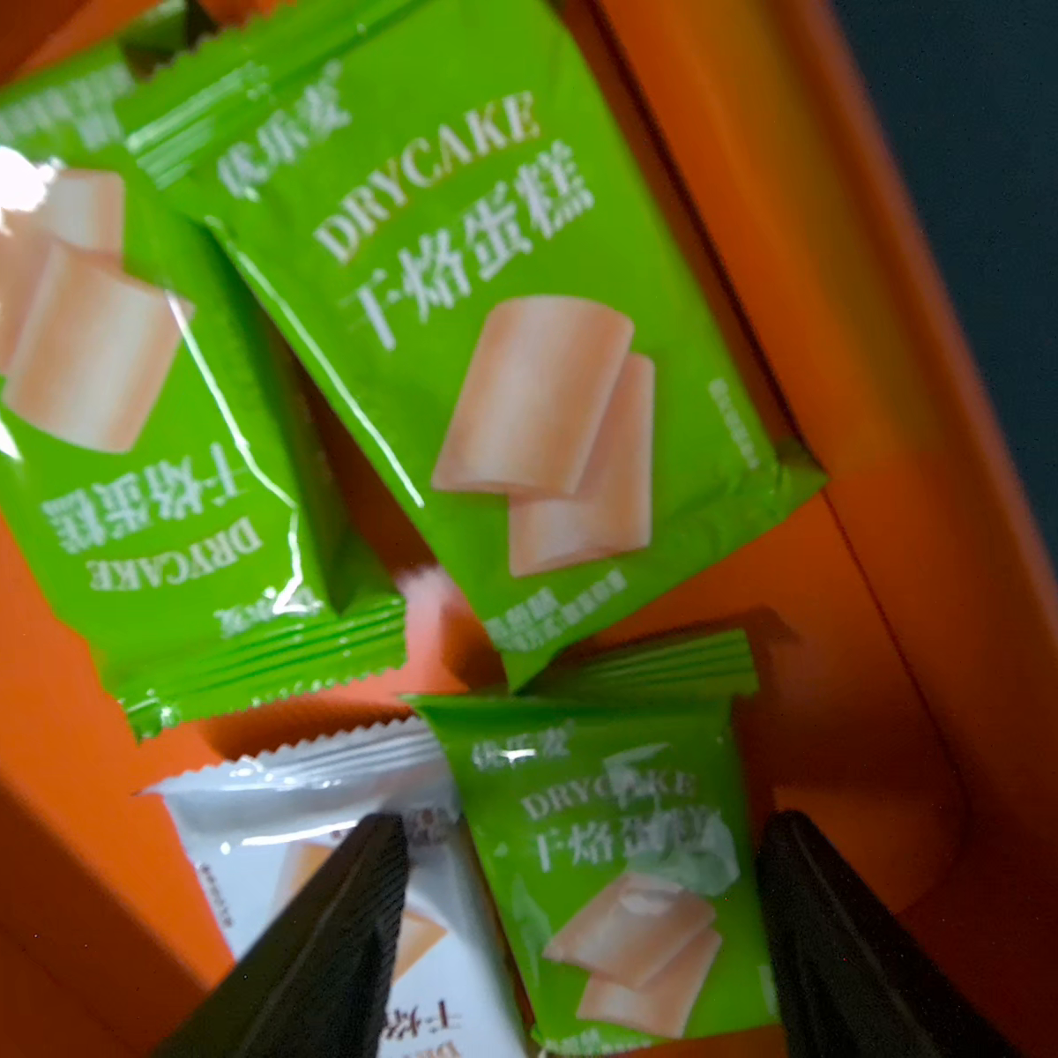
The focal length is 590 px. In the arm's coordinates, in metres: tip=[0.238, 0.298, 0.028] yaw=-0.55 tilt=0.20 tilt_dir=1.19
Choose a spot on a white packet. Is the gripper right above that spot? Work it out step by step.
White packet: at (260, 813)
Where the gripper would land: (557, 862)
Error right in the picture ~ -0.047 m
Error up in the picture ~ 0.009 m
Picture right, in the arm's axes = (cos(yaw), sin(yaw)) = (cos(-0.55), sin(-0.55)) = (0.853, -0.523)
Picture up, in the arm's axes = (-sin(yaw), cos(yaw)) = (0.523, 0.853)
Move = error right * picture right + error up * picture up = -0.047 * (0.853, -0.523) + 0.009 * (0.523, 0.853) = (-0.035, 0.032) m
Target = tip + move = (0.238, 0.298) + (-0.035, 0.032) = (0.203, 0.330) m
Length of the move = sqrt((-0.035)**2 + 0.032**2) = 0.047 m
Lined up (within 0.02 m)? 0.047 >= 0.02, so no
